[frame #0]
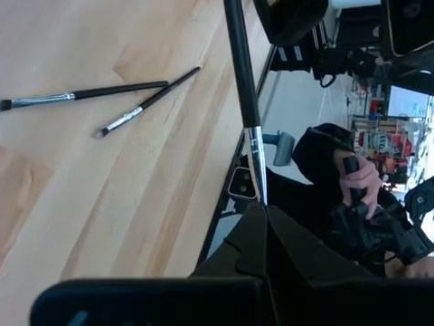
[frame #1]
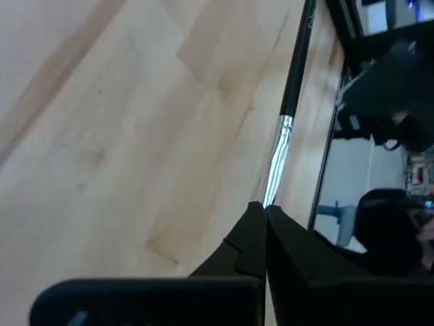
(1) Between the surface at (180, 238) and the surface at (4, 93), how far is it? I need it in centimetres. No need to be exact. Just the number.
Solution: 13
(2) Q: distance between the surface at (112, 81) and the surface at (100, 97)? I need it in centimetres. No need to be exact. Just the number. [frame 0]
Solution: 2
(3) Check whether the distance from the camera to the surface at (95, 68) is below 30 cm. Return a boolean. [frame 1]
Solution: True
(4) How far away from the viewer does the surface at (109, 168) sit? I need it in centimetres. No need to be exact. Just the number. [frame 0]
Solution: 25
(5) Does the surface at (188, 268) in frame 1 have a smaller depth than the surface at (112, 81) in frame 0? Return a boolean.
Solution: True
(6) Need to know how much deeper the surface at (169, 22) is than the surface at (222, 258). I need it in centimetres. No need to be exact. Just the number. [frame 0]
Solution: 23
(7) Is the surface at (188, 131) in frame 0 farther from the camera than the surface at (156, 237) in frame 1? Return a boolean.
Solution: True
